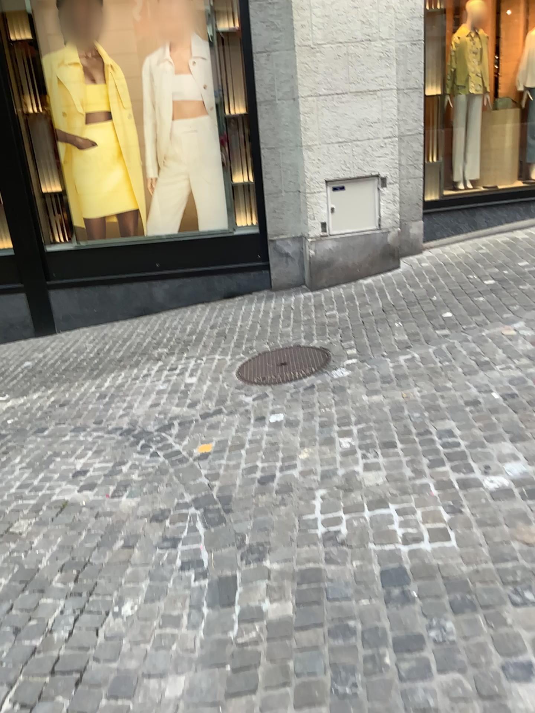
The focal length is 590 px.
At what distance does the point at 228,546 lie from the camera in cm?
251

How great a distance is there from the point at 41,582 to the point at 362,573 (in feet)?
4.28

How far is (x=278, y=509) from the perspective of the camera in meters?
2.70

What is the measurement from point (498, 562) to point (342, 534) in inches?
23.9

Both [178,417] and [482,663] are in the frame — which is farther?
[178,417]

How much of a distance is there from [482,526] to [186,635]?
1.18 metres

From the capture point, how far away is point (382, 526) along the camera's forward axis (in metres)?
2.42

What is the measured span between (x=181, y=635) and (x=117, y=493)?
120 centimetres

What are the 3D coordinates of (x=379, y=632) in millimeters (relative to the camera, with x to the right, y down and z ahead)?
(360, 907, 1890)

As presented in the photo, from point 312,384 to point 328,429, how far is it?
76 centimetres

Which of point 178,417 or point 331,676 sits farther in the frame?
point 178,417

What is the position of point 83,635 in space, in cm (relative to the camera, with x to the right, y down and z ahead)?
(-65, 102, 210)

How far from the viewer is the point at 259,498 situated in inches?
112

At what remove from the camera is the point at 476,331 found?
4.39 meters

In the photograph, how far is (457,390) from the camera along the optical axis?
11.6 feet

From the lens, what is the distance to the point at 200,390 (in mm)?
4477

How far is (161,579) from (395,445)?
53.1 inches

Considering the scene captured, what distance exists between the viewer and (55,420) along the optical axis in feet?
14.4

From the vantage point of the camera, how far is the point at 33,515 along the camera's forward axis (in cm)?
299

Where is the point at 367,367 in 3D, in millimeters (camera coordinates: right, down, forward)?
(717, 134, 4172)
